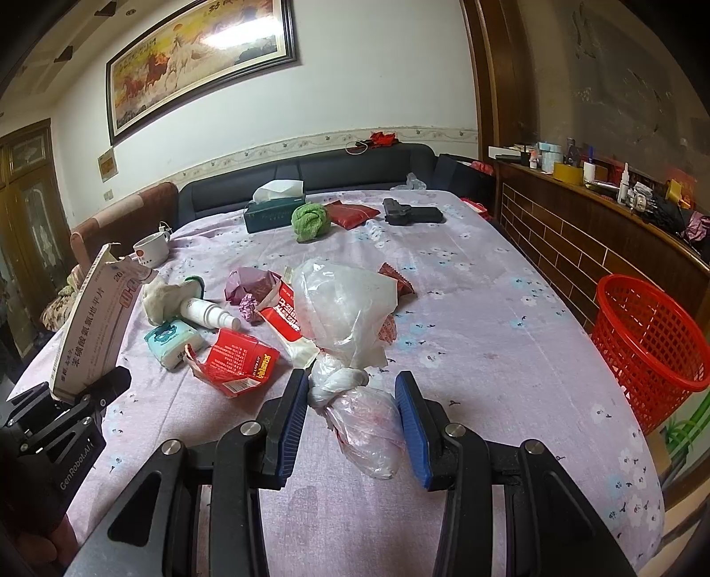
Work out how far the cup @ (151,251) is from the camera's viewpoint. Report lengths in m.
Close to 0.483 metres.

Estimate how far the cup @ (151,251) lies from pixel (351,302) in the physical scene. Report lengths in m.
0.591 metres

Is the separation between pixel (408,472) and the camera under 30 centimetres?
yep

